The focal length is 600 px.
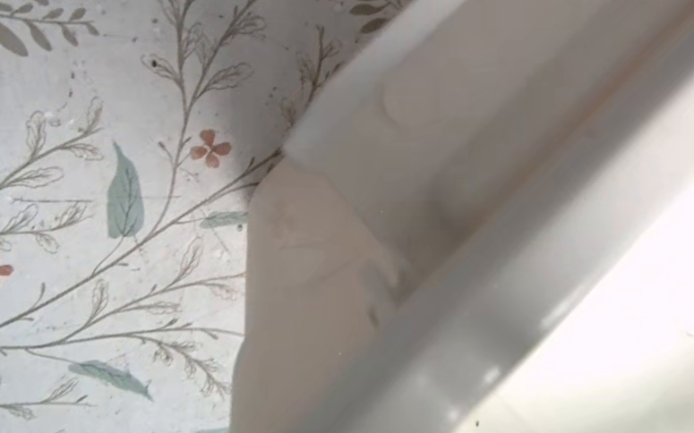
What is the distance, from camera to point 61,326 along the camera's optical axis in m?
0.25

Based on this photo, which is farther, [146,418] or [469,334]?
[146,418]

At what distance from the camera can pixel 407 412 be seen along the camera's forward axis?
0.08 m

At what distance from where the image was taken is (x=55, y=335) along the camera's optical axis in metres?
0.25

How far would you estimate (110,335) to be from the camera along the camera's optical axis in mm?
253

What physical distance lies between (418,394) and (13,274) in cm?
20.6

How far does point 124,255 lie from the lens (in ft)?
0.80

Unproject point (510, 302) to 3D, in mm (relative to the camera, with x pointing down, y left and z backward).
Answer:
(10, -21, -76)

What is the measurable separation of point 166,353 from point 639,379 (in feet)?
0.81

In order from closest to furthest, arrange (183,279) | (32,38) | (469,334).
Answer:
(469,334)
(32,38)
(183,279)

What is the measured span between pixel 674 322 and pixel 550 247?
0.30 meters

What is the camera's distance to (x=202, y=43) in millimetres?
219

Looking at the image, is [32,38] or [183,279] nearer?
[32,38]

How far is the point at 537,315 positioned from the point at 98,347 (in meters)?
0.22

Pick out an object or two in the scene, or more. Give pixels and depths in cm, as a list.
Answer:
- big white bin (546,251): 7.4 cm

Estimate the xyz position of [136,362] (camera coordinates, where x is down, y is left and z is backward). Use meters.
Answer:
(0.054, 0.084, -0.260)

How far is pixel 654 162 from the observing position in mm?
74

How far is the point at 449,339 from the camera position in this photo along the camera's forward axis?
7.5cm
